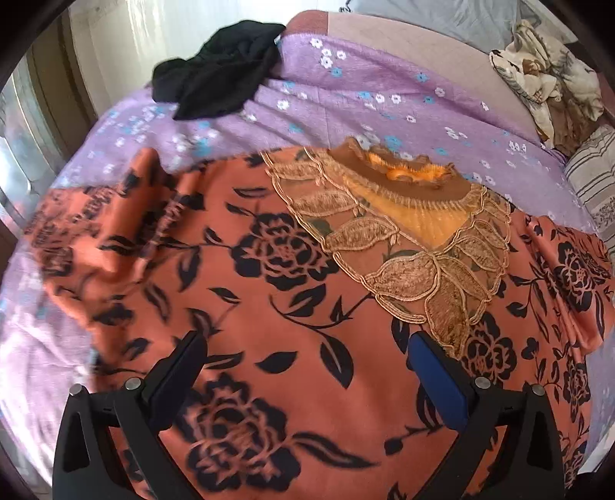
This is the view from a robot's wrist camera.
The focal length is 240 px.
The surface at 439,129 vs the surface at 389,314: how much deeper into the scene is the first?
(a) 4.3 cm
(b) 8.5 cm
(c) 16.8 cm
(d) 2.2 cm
c
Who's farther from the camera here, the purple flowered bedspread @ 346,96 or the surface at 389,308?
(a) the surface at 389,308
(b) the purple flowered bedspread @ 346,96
b
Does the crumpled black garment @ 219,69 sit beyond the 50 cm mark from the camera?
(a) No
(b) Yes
a
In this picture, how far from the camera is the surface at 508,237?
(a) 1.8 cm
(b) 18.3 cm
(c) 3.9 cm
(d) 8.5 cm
b
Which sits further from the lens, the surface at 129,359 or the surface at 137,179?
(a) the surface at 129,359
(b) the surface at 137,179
b
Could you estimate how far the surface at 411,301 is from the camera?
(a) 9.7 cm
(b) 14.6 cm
b
